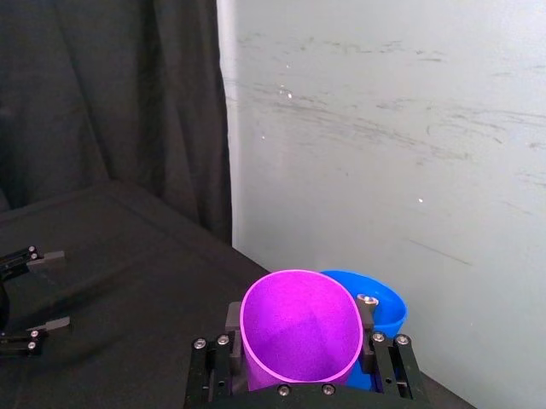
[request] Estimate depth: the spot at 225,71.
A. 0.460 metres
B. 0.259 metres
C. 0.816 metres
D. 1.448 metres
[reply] C
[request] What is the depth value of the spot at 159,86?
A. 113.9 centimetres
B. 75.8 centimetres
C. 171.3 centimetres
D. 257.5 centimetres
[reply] B
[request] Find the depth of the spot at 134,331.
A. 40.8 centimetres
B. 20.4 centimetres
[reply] A
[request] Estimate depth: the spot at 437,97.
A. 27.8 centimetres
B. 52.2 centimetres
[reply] B
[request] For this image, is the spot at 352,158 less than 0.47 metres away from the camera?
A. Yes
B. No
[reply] B
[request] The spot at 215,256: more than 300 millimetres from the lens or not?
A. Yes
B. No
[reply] A
